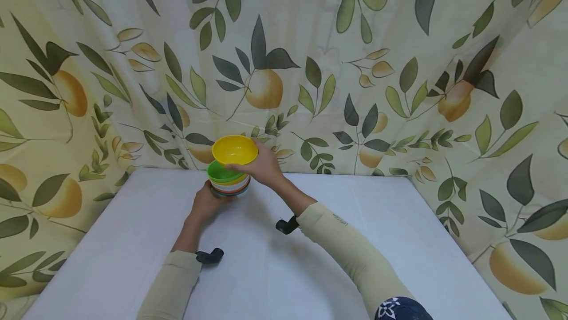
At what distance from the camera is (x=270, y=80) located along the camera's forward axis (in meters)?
0.529

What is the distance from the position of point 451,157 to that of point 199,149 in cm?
74.6

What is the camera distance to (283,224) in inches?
18.60

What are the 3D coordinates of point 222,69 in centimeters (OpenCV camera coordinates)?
(-12.1, -23.5, 49.3)

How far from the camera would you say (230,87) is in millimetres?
525

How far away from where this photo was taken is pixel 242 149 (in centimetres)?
53.7

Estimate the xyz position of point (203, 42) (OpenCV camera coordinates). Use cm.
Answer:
(-15.2, -27.7, 45.2)

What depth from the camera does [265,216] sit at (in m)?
0.608

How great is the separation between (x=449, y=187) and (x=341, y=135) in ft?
1.151

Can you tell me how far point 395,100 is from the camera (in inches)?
23.14

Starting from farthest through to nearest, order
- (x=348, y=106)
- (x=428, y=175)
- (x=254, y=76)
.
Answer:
(x=428, y=175)
(x=348, y=106)
(x=254, y=76)

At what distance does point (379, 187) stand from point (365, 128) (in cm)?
24.7

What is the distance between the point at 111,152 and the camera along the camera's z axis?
63.3 cm

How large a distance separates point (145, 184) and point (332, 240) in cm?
59.1

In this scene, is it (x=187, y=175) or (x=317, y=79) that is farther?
(x=187, y=175)

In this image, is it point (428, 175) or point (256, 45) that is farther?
point (428, 175)

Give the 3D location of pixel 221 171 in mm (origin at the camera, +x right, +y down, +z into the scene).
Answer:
(-155, 37, 614)

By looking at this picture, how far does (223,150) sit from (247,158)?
0.065 meters

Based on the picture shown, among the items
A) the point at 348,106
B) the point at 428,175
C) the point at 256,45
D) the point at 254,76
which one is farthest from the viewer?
the point at 428,175

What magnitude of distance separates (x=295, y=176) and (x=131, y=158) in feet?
1.846

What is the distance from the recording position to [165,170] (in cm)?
74.6

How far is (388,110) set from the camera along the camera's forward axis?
613 mm
